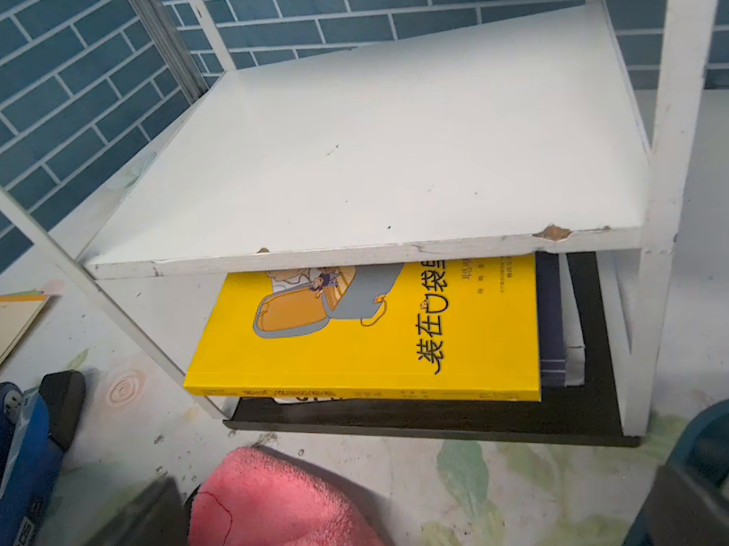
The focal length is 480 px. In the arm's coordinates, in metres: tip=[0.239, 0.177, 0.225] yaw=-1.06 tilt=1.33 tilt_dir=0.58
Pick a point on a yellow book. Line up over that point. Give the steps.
Yellow book: at (424, 330)
Where the gripper would land: below the image
Error right in the image ≈ -0.024 m
Error up in the image ≈ 0.126 m
Image right, in the arm's axes = (cos(yaw), sin(yaw)) = (cos(-1.06), sin(-1.06)) = (0.489, -0.872)
Image up, in the arm's axes = (-sin(yaw), cos(yaw)) = (0.872, 0.489)
Move = error right · image right + error up · image up = -0.024 · (0.489, -0.872) + 0.126 · (0.872, 0.489) = (0.098, 0.083) m
Target = tip + move = (0.239, 0.177) + (0.098, 0.083) = (0.337, 0.260) m
Distance to move = √(0.098² + 0.083²) = 0.128 m
Lined up to begin with (within 0.02 m)? 0.128 ≥ 0.02, so no
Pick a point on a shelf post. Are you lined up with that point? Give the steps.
Shelf post: at (685, 68)
Where the gripper would land: below the image
Error right in the image ≈ 0.084 m
Error up in the image ≈ 0.089 m
Image right, in the arm's axes = (cos(yaw), sin(yaw)) = (cos(-1.06), sin(-1.06)) = (0.489, -0.872)
Image up, in the arm's axes = (-sin(yaw), cos(yaw)) = (0.872, 0.489)
Move = error right · image right + error up · image up = 0.084 · (0.489, -0.872) + 0.089 · (0.872, 0.489) = (0.119, -0.030) m
Target = tip + move = (0.239, 0.177) + (0.119, -0.030) = (0.358, 0.147) m
Distance to move = √(0.119² + (-0.030)²) = 0.123 m
Lined up (within 0.02 m)? 0.123 ≥ 0.02, so no
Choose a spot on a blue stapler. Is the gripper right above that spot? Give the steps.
Blue stapler: at (28, 425)
Where the gripper would land: below the image
Error right in the image ≈ -0.363 m
Error up in the image ≈ 0.145 m
Image right, in the arm's axes = (cos(yaw), sin(yaw)) = (cos(-1.06), sin(-1.06)) = (0.489, -0.872)
Image up, in the arm's axes = (-sin(yaw), cos(yaw)) = (0.872, 0.489)
Move = error right · image right + error up · image up = -0.363 · (0.489, -0.872) + 0.145 · (0.872, 0.489) = (-0.051, 0.387) m
Target = tip + move = (0.239, 0.177) + (-0.051, 0.387) = (0.188, 0.564) m
Distance to move = √((-0.051)² + 0.387²) = 0.390 m
Lined up (within 0.02 m)? 0.390 ≥ 0.02, so no
